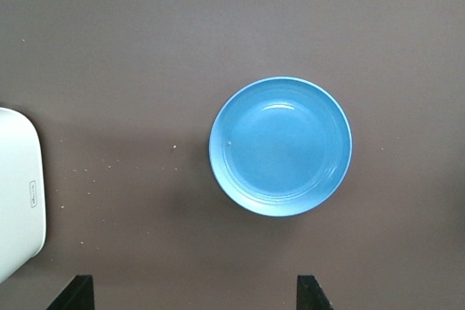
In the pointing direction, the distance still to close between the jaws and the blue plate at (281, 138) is 34 centimetres.
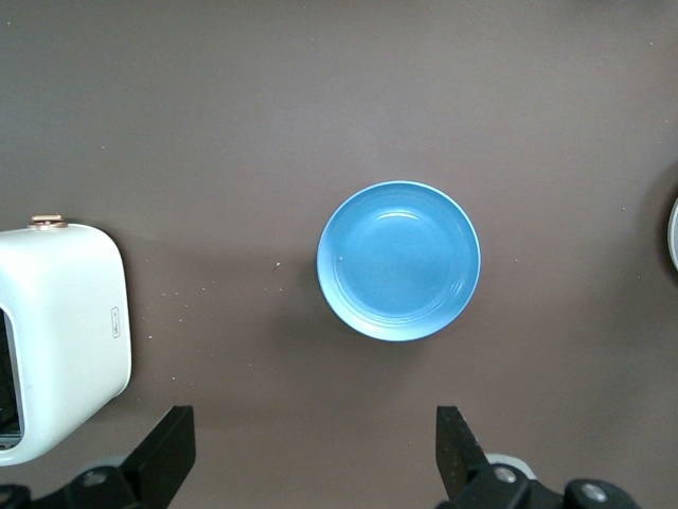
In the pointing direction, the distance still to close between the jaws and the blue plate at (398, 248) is 36 centimetres.
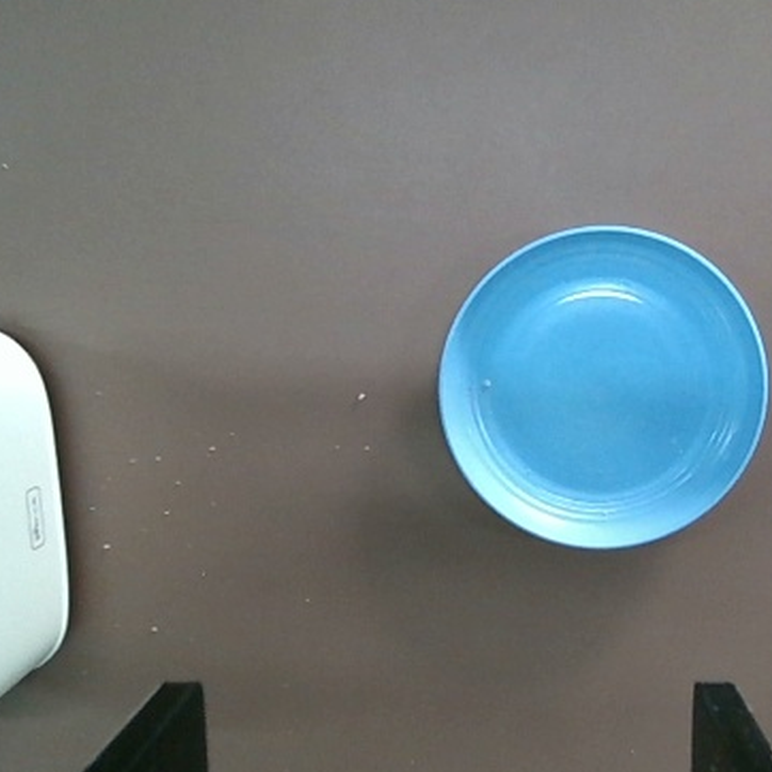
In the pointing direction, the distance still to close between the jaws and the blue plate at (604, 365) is 36 centimetres.
